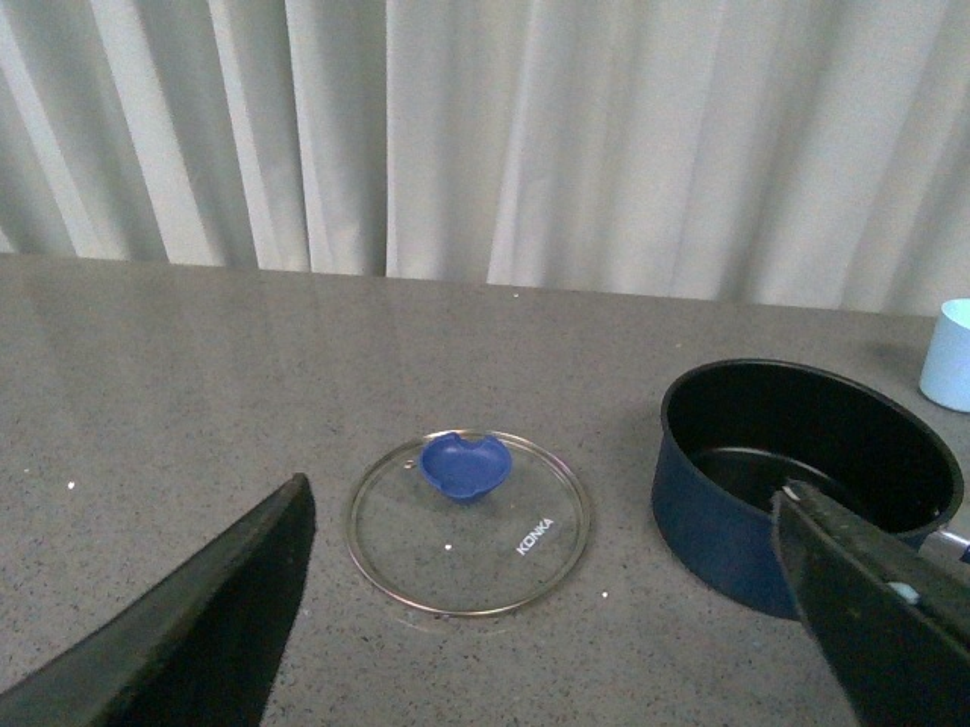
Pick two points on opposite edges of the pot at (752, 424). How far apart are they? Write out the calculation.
Real span ≈ 17.7 cm
Edge pixels: (664, 539), (897, 405)
Span in the image = √((897 - 664)² + (539 - 405)²) = 269 px
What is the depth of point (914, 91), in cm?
56.6
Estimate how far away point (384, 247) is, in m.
0.768
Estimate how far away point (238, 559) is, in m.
0.077
